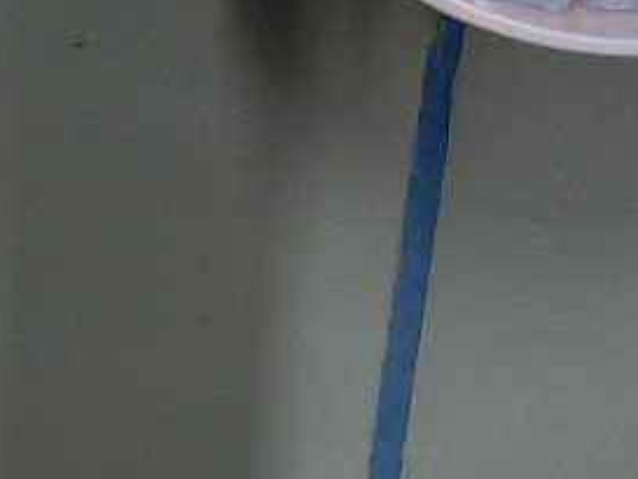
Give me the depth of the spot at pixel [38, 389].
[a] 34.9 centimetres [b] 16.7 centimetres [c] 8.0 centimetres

[a]

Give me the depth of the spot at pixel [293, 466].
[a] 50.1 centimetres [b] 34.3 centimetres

[b]

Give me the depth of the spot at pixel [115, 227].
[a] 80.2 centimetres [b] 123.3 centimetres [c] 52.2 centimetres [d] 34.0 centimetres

[d]

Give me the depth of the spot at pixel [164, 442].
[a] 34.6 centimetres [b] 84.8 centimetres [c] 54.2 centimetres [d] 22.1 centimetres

[a]

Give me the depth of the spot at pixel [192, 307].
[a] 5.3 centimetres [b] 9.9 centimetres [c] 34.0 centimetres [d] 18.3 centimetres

[c]

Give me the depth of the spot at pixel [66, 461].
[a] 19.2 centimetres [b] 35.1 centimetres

[b]

